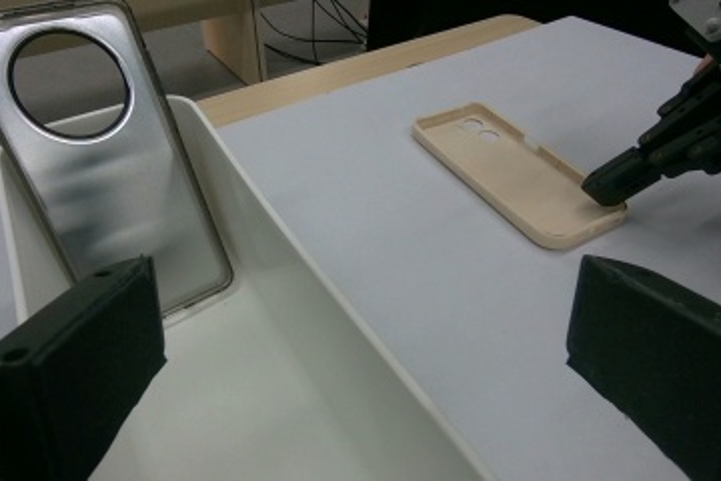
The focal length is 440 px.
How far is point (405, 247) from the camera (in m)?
0.291
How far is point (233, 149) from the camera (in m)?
0.372
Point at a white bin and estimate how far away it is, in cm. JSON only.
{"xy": [307, 261], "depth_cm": 15.5}
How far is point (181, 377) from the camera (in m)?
0.223
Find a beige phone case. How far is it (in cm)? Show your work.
Position in the image: (517, 171)
Edge pixels: (428, 116), (597, 235)
Apparent size = √((597 - 428)² + (235 - 116)²) = 207 px
Real size ≈ 17.2 cm
Depth = focal length × real size / apparent size = 440 × 17.2 / 207 = 36.6 cm
